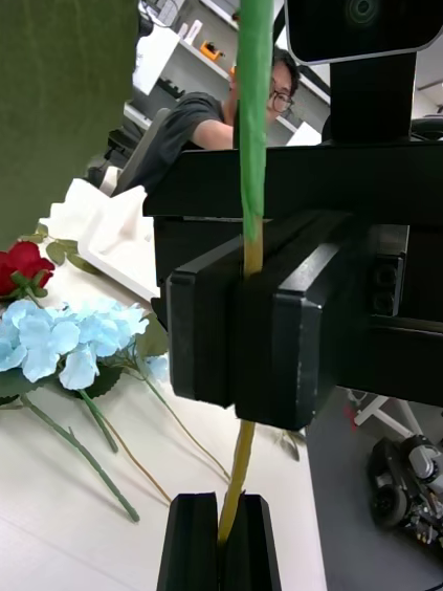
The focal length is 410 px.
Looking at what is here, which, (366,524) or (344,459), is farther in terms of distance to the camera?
(344,459)

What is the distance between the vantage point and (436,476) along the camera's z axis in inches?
86.40

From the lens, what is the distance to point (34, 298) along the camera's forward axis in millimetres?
547

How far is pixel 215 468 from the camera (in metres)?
0.54

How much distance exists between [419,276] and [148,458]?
45.0 centimetres

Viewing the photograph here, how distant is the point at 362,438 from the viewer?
2.66m

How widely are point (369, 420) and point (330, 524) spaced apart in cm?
130.4

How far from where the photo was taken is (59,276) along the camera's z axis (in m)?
0.68

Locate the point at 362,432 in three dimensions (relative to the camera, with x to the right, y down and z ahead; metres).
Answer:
(0.952, 0.923, 2.743)

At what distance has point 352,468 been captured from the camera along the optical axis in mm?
2285

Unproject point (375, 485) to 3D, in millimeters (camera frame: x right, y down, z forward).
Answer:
(848, 1050, 2232)

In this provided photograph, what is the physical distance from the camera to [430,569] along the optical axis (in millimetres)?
1981

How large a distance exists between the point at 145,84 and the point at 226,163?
302.0cm

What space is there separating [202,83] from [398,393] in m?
5.79

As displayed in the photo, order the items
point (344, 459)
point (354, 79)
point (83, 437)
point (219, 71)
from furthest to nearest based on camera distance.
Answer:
point (219, 71) → point (344, 459) → point (83, 437) → point (354, 79)

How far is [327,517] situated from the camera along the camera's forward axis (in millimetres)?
1827

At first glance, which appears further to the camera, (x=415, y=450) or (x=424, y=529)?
(x=415, y=450)

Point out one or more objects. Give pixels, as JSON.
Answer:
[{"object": "white box", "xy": [110, 233]}]
